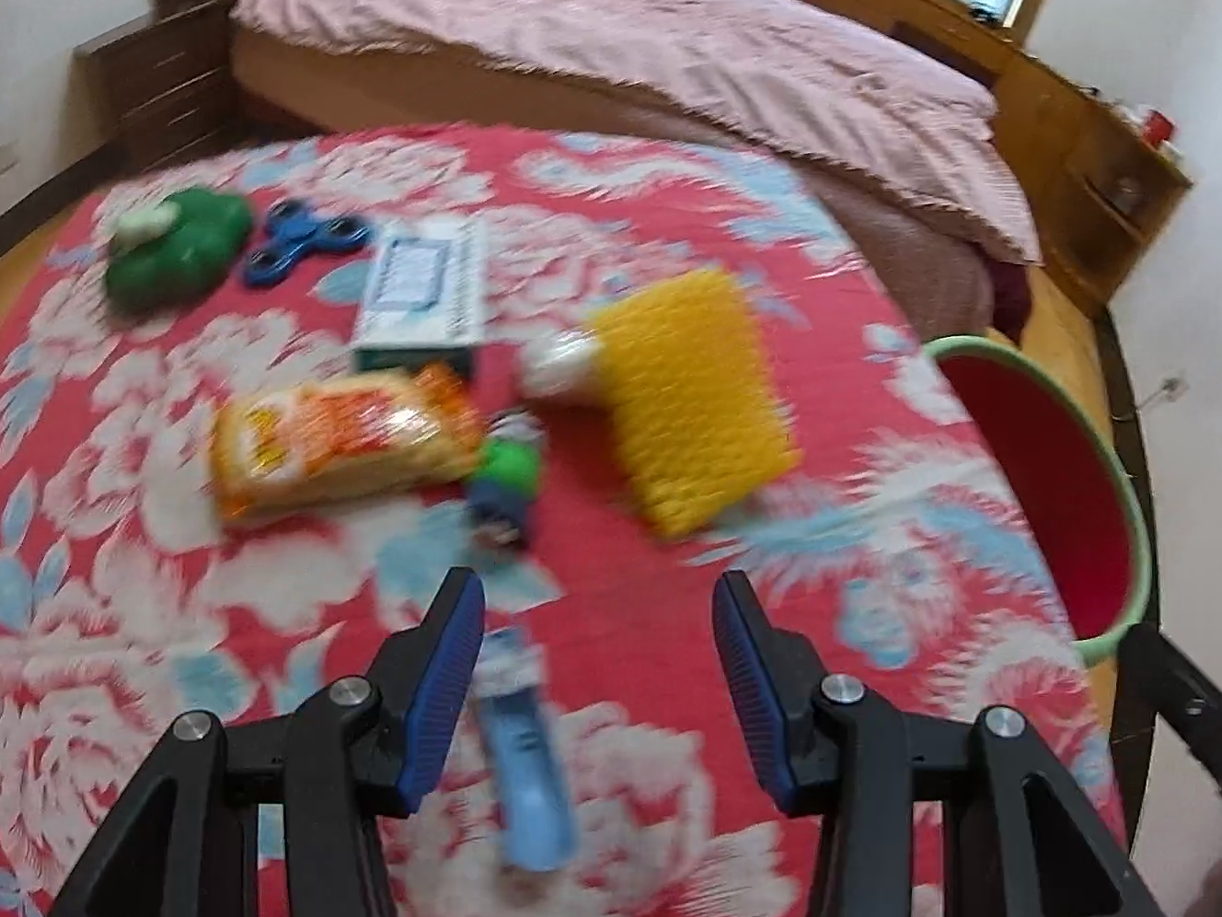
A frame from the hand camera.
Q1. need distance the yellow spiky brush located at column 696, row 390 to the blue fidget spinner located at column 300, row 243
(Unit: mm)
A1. About 212 mm apart.

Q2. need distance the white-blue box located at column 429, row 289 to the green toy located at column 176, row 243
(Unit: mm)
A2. About 144 mm apart.

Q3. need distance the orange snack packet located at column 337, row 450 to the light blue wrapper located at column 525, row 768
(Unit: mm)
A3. About 113 mm apart.

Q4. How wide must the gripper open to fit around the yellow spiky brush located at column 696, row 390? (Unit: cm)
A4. I'd put it at 6.0 cm.

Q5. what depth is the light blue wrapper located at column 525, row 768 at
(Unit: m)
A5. The camera is 0.135 m from the light blue wrapper located at column 525, row 768.

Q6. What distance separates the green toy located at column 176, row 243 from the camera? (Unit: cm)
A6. Its depth is about 20.8 cm.

